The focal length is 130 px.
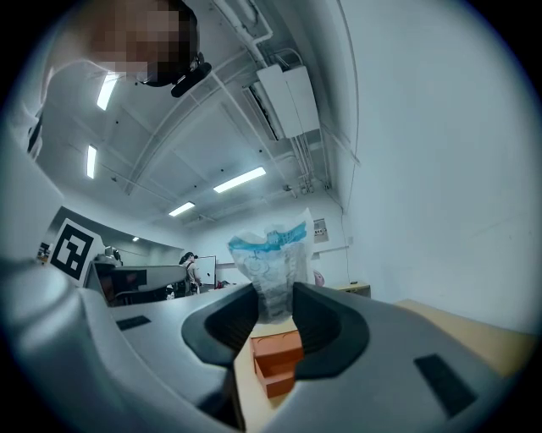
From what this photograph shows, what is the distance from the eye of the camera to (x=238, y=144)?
2.360 meters

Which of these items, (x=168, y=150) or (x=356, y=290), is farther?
(x=168, y=150)

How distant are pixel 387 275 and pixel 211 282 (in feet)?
14.054

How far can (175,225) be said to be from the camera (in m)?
4.538

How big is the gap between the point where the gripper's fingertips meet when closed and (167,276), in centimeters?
13.4

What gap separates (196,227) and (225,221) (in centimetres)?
168.8

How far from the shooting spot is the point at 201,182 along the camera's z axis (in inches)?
126.01

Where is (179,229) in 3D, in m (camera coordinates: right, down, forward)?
(-3.967, 0.452, 4.623)

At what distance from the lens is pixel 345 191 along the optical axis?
2178 millimetres

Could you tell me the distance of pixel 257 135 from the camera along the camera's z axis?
1770 millimetres

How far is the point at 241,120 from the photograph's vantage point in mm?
1941

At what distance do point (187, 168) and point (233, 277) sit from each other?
3.288 meters

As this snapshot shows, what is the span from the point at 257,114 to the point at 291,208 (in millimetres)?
2412

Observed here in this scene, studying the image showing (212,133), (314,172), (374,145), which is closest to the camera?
(374,145)

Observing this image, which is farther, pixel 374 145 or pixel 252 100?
pixel 252 100

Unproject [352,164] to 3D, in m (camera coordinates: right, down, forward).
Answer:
(0.994, -0.689, 1.400)

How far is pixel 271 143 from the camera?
236.6 cm

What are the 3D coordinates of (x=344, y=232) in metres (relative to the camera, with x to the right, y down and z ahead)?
(1.599, 0.305, 2.698)

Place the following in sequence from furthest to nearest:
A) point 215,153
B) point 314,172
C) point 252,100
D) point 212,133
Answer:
1. point 314,172
2. point 215,153
3. point 212,133
4. point 252,100

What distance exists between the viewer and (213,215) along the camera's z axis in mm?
4210

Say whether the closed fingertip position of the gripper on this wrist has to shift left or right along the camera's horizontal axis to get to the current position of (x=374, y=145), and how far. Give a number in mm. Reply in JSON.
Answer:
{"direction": "right", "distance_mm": 800}

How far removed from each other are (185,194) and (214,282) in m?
2.938

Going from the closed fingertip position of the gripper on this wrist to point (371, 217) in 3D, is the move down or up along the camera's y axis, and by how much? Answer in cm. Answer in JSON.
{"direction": "up", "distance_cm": 6.5}

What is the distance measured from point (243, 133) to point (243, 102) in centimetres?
59.6

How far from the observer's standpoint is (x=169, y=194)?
3.466m

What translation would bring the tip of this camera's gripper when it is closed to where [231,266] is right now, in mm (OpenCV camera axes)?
(-1296, 1425, 3580)

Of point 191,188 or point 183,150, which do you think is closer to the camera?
point 183,150
